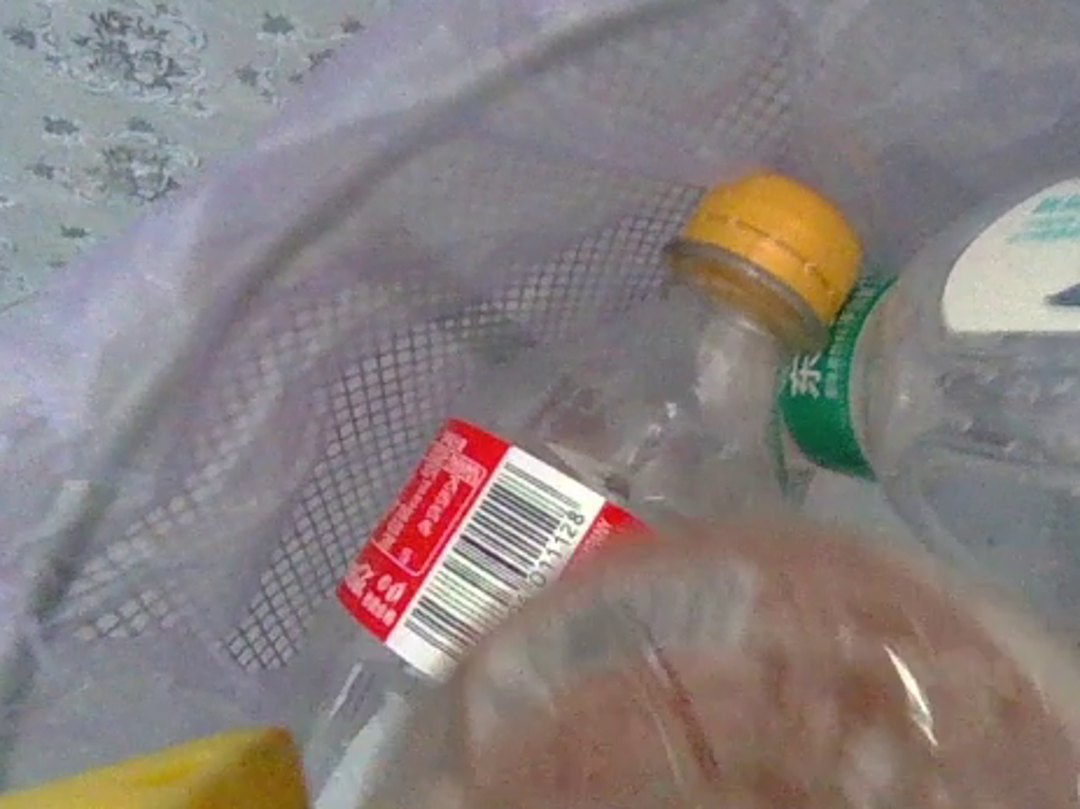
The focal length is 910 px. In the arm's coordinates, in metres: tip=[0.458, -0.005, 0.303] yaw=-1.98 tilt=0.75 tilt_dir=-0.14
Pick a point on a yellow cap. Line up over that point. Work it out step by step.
Yellow cap: at (768, 222)
Spot straight below the gripper: (680, 767)
Gap right in the image ≈ 0.008 m
Gap up in the image ≈ 0.081 m
Image right, in the arm's axes = (cos(yaw), sin(yaw)) = (cos(-1.98), sin(-1.98)) = (-0.398, -0.917)
Image up, in the arm's axes = (-sin(yaw), cos(yaw)) = (0.917, -0.398)
Move = gap right × image right + gap up × image up = 0.008 × (-0.398, -0.917) + 0.081 × (0.917, -0.398) = (0.071, -0.040) m
Target = tip + move = (0.458, -0.005) + (0.071, -0.040) = (0.529, -0.045) m
Distance to move = √(0.071² + (-0.040)²) = 0.081 m
Lined up to begin with (within 0.02 m)? 0.081 ≥ 0.02, so no
